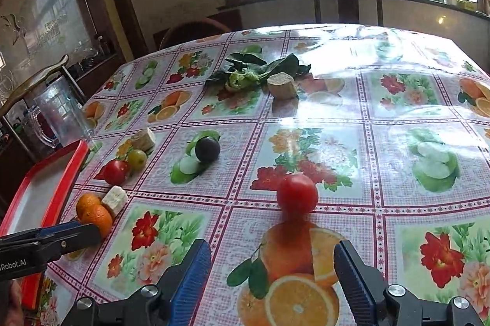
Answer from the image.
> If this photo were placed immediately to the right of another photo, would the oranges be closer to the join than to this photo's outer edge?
yes
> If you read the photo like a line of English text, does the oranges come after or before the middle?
before
